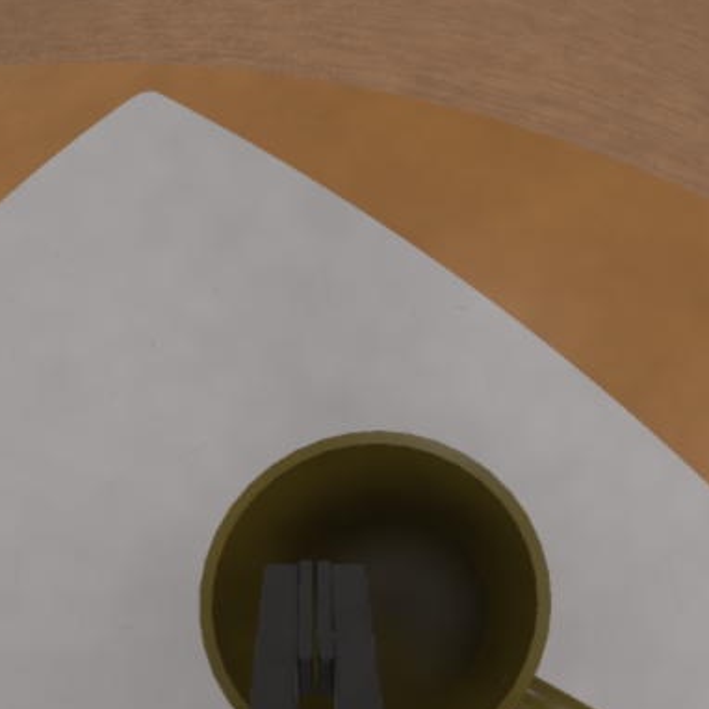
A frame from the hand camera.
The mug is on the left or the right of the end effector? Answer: Right.
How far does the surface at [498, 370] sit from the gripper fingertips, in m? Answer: 0.139m.
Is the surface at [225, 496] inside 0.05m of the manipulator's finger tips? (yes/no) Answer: No.
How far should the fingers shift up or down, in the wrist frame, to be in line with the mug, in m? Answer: Down: 0.056m.
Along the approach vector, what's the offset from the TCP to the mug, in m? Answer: 0.063m.
